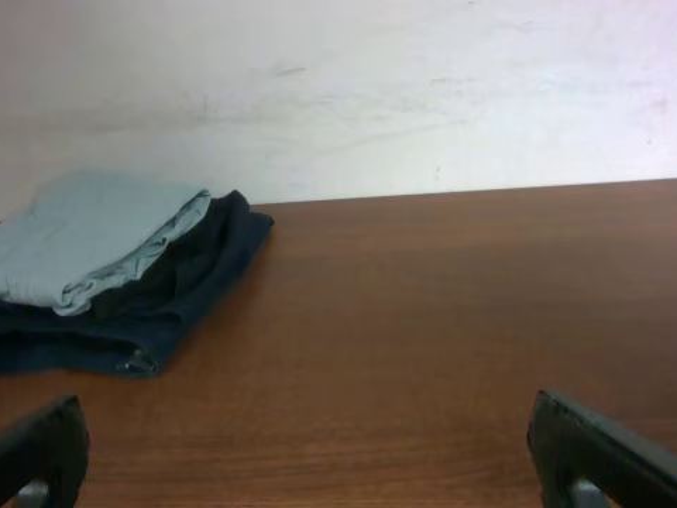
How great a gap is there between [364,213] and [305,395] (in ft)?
1.00

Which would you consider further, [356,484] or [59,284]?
[59,284]

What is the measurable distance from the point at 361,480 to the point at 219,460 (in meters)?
0.09

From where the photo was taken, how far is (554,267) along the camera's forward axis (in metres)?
0.46

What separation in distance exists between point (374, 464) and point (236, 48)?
0.47 m

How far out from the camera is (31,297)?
1.166 feet

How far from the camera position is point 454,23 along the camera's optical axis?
52.4cm

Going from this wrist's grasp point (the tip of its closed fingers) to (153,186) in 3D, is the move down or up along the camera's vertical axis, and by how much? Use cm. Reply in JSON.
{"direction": "up", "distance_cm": 10.6}

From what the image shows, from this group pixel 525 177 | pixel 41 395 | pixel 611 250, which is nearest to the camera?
pixel 41 395

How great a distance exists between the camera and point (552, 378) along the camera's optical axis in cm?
33.1

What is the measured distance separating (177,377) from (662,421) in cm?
33.2

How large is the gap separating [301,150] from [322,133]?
35mm

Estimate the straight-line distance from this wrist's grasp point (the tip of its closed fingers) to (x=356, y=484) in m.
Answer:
0.20

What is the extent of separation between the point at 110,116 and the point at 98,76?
0.158 feet

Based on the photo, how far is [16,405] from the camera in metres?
0.33

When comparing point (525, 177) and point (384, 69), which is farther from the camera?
point (525, 177)

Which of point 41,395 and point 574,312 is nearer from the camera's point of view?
point 41,395

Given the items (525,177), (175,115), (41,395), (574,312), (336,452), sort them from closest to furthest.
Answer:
(336,452) → (41,395) → (574,312) → (175,115) → (525,177)

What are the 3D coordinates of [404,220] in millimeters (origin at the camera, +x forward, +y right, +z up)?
(558, 78, 40)

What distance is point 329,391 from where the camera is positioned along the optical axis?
32.9 centimetres

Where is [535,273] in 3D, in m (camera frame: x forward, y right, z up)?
(0.447, 0.187, -0.018)

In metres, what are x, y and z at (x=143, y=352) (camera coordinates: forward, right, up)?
(0.342, -0.150, -0.075)

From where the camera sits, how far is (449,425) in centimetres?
30.0

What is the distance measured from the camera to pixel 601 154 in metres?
0.61

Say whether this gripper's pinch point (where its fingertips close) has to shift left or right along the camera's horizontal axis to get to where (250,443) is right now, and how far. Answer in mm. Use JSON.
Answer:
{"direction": "left", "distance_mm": 51}

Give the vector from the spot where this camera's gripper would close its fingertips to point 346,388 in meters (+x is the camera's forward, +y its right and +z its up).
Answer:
(0.236, 0.012, -0.063)

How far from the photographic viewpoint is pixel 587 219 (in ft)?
1.76
